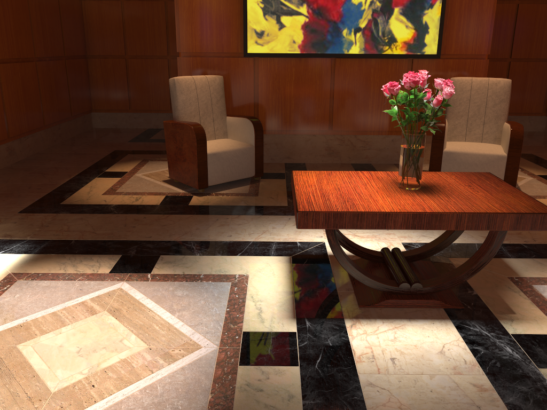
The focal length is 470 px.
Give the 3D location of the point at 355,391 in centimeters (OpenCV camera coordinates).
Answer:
(31, 77, 177)

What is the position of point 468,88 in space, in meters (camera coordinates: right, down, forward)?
(1.84, -0.92, 4.46)

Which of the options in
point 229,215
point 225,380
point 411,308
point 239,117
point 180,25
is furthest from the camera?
point 180,25

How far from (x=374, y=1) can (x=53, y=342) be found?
4.11m

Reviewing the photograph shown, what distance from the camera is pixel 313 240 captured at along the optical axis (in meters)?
3.14

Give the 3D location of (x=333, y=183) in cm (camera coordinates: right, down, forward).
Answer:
(32, -1, 252)

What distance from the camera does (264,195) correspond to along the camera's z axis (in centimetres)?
409

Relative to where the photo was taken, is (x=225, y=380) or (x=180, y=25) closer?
(x=225, y=380)

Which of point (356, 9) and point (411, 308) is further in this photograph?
point (356, 9)

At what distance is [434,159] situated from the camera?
14.1 ft

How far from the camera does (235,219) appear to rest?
3.51 metres

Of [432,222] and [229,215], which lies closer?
[432,222]

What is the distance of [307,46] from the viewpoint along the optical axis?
4785mm

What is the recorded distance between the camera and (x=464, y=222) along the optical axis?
2104 millimetres

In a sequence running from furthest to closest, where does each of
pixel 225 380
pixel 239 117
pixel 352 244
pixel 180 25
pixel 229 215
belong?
1. pixel 180 25
2. pixel 239 117
3. pixel 229 215
4. pixel 352 244
5. pixel 225 380

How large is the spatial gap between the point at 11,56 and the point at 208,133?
2.38 m

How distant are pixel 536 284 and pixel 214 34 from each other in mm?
3671

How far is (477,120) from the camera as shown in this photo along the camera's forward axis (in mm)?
4464

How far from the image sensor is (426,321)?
87.4 inches

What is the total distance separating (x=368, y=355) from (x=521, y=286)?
1.12 m

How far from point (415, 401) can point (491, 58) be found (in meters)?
6.51

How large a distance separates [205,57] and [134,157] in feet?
4.77

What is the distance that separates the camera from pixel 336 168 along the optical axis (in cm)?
501
